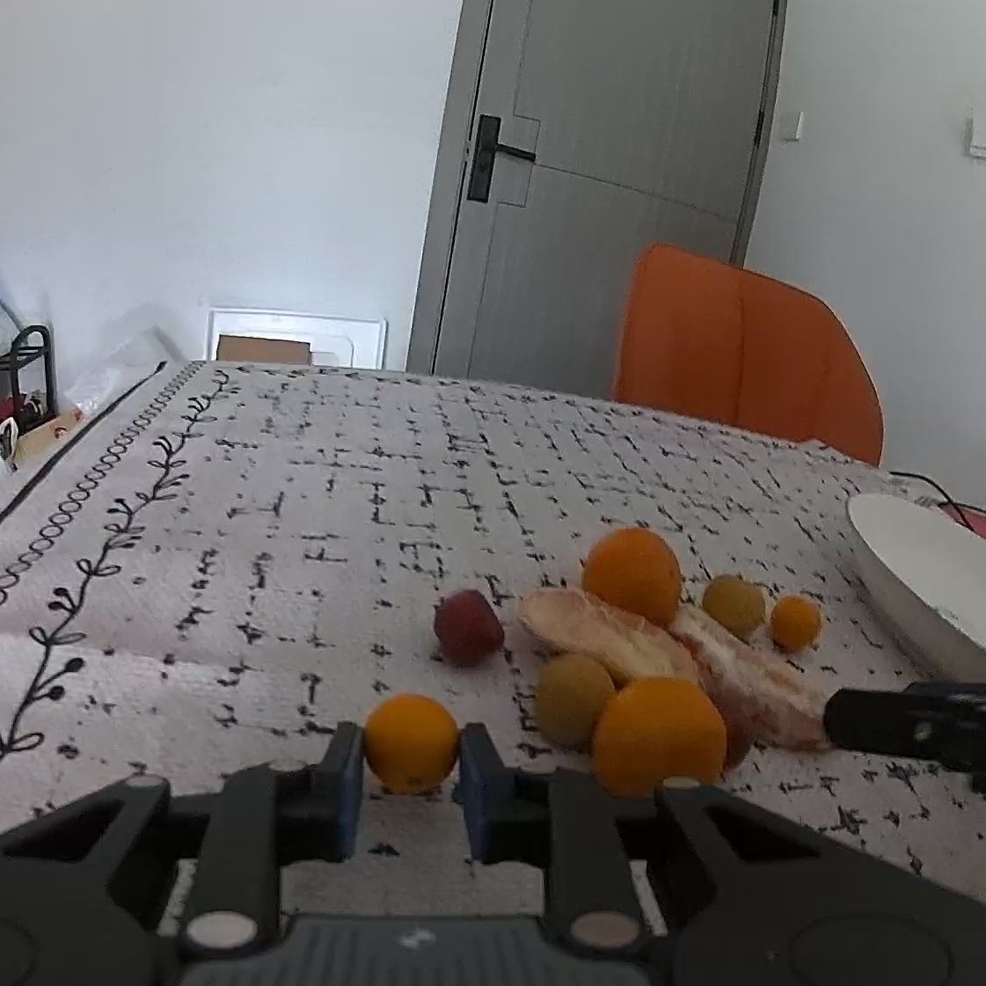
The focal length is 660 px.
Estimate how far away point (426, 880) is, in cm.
15.0
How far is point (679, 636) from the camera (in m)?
0.23
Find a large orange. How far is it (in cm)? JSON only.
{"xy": [658, 728], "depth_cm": 16.3}
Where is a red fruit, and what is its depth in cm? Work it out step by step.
Position in the image: (467, 625)
Edge pixels: (450, 596), (483, 661)
Apparent span = sqrt((483 - 450)^2 + (661 - 596)^2) = 73 px
True span ≈ 2.4 cm
Distance = focal length * true span / apparent span = 660 * 2.4 / 73 = 21.7 cm
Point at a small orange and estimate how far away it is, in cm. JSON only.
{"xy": [629, 570], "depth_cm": 23.1}
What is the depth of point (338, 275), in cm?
155.1
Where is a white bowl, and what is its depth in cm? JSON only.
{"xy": [966, 609], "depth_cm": 31.1}
